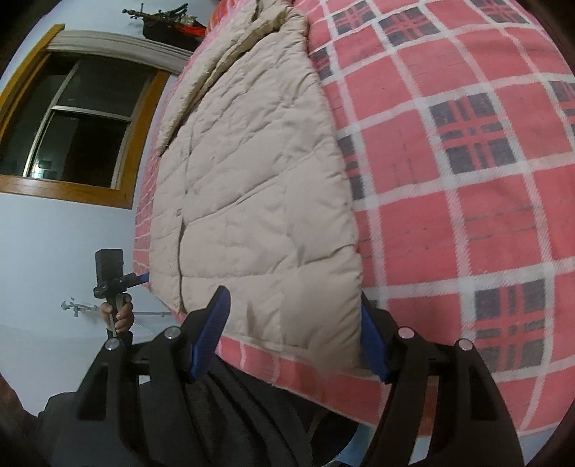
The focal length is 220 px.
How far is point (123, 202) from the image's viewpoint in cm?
131.4

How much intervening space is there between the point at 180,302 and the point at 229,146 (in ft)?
0.63

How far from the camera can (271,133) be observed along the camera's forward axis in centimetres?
15.9

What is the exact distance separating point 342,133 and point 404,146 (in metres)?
0.04

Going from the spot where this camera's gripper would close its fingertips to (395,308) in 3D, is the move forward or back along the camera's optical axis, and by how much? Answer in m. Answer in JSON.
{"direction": "back", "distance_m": 0.034}

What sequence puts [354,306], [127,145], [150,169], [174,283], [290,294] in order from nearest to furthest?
1. [354,306]
2. [290,294]
3. [174,283]
4. [150,169]
5. [127,145]

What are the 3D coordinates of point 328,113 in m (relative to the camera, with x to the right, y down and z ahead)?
(0.025, -0.078, 0.124)

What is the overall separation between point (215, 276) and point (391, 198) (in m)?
0.16

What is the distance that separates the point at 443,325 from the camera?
0.08 metres

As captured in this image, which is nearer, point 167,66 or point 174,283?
point 174,283

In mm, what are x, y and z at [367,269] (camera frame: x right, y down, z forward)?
(41, 18, 109)

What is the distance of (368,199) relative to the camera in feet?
0.37

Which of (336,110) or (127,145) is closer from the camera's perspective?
(336,110)

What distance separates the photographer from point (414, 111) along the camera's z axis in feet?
0.31

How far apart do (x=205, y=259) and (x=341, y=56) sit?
0.22 m

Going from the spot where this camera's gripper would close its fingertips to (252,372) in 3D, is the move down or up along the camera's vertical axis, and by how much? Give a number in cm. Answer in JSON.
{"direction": "down", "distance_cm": 8.6}

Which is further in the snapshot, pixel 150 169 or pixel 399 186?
pixel 150 169

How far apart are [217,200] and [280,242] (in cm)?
10.5

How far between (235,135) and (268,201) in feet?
0.32

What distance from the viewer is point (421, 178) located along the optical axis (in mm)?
93

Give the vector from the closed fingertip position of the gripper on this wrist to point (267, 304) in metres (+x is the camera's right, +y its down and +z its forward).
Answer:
(-0.015, 0.009, 0.010)

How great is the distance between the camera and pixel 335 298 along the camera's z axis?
0.339 feet

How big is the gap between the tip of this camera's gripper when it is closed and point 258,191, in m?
0.08

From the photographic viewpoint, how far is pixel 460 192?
78mm

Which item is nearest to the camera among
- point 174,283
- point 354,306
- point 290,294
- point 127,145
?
point 354,306

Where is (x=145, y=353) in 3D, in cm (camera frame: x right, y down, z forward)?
(-5.6, 4.6, 6.4)

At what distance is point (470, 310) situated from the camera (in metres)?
0.07
